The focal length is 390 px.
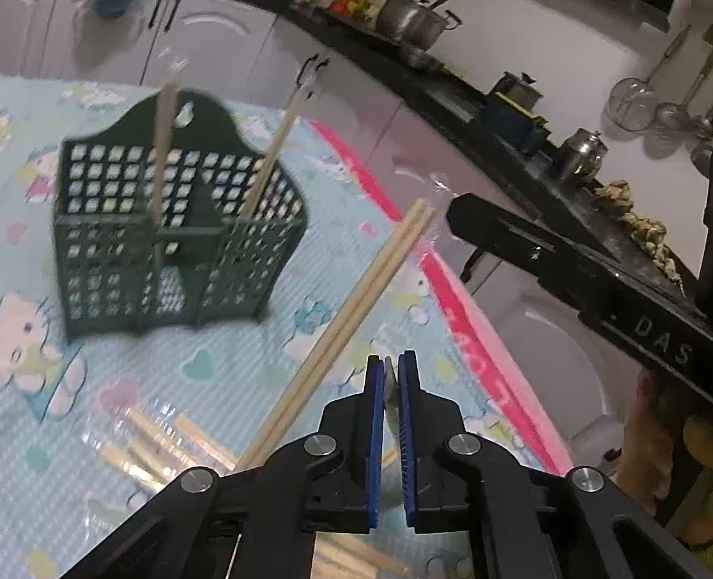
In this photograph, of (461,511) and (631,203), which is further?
(631,203)

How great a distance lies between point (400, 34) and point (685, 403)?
1.269 m

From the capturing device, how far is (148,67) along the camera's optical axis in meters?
1.072

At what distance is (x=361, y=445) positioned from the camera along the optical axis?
82mm

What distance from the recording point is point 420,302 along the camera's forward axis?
46.6cm

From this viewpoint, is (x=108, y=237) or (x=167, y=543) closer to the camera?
(x=167, y=543)

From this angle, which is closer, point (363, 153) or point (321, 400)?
point (321, 400)

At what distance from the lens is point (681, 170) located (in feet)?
2.399

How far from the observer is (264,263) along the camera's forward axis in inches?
11.37

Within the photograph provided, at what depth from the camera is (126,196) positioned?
0.252 meters

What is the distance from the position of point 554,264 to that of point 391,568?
0.224 meters

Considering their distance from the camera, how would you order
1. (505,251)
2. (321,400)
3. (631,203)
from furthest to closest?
(631,203) > (321,400) > (505,251)

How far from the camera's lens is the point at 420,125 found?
2.336 ft

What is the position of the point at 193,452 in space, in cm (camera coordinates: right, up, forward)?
(-10.6, -10.5, 22.2)

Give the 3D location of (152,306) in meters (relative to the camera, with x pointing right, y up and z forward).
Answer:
(-0.148, -0.013, 0.258)

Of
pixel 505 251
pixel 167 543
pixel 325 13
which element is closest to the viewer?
pixel 167 543

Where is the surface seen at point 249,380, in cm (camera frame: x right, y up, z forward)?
(-8.1, -6.9, 28.5)

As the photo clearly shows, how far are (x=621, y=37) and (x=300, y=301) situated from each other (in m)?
1.182

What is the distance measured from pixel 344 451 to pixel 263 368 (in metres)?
0.230

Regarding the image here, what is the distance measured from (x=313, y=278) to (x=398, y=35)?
3.392ft

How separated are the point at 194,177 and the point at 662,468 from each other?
1.113 feet

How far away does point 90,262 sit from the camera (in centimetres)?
20.0

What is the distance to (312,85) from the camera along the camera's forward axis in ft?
3.268
